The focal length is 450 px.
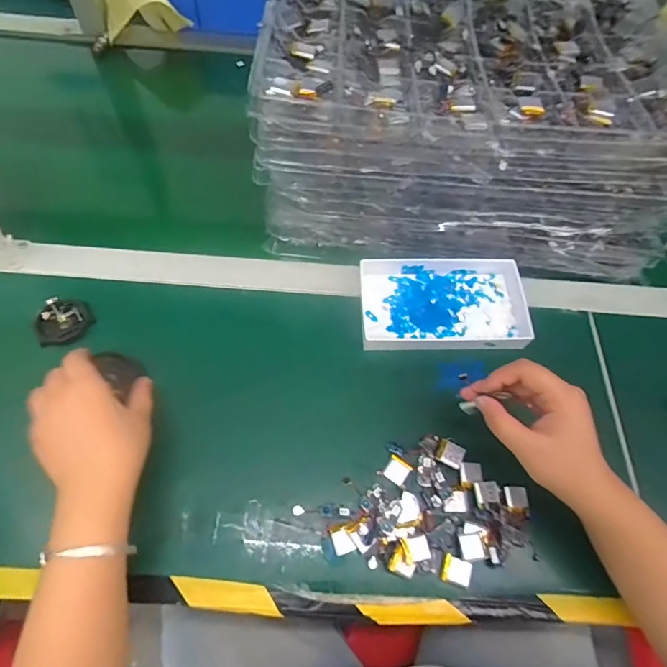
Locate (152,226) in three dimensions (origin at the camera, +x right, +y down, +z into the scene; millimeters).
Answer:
(-379, -224, 937)

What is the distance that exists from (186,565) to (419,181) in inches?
15.91

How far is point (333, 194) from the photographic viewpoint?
1.534ft

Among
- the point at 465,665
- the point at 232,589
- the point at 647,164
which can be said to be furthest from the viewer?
the point at 465,665

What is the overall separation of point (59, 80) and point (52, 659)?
851 mm

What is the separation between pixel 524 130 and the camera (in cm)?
40.5

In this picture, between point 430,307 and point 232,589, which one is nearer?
point 232,589

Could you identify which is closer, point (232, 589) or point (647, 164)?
point (232, 589)

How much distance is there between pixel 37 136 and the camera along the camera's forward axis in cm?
79.2

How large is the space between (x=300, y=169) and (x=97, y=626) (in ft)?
1.290

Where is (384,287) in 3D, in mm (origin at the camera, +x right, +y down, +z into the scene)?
(58, -52, 504)

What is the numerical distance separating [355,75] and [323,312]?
0.233 meters

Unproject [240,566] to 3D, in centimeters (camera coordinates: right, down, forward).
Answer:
(-7.7, 19.3, 37.3)

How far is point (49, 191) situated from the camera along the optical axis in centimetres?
84.0

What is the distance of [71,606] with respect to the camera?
29.2cm

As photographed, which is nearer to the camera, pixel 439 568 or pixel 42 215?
pixel 439 568

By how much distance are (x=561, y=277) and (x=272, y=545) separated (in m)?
0.438

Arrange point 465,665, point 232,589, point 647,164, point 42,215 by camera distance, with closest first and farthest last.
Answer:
point 232,589, point 647,164, point 465,665, point 42,215

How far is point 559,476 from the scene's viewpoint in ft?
1.122

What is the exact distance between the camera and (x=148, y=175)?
89.1 cm

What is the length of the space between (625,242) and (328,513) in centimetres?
43.3

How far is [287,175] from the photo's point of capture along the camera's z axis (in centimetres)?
43.8

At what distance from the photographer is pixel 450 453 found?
415mm
